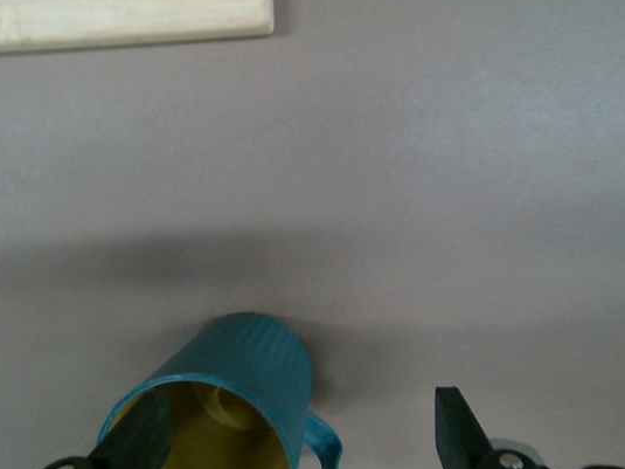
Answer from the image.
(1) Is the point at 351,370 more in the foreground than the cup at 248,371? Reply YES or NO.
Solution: NO.
